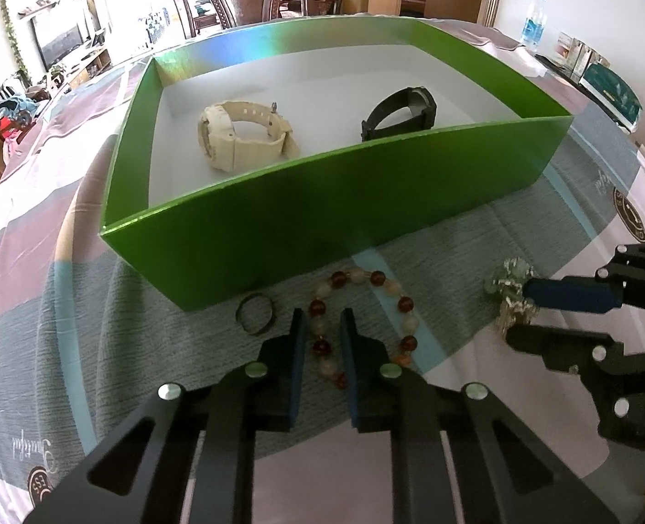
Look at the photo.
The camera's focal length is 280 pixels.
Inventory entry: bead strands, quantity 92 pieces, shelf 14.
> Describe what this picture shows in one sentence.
Black gripper jaws reach toward a beaded bracelet and a dark ring on a patterned cloth, in front of a shiny green box holding a cream watch and a black one, while another gripper at the right holds a pale, shiny item.
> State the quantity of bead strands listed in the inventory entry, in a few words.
92 pieces
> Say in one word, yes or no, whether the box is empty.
No
> What is the depth value of the glossy green cardboard box at pixel (239, 53), in centimeters? Digits only.
19.0
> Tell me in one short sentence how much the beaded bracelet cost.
I can't tell the bracelet's price from the photo.
> Give me the depth of the surface at (437, 132). I need it in centimeters. Digits only.
8.9
